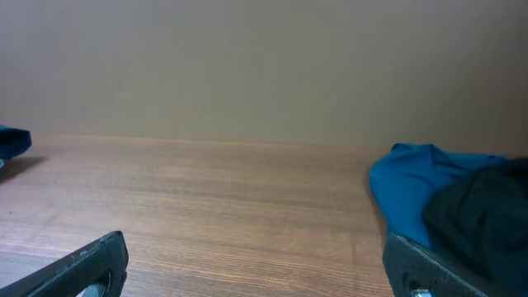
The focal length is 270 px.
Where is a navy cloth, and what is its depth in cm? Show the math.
Pixel: (15, 137)
Edge pixels: (15, 129), (15, 156)
Size in pixels = 156 - 129 = 27 px
Physical size ≈ 5.6 cm
Distance from the camera = focal length · physical size / size in pixels = 270 · 5.6 / 27 = 56.0 cm
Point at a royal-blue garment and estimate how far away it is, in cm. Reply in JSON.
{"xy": [418, 168], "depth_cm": 46.5}
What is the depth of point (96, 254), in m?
0.076
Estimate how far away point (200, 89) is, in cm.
60.8
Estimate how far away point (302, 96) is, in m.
0.580
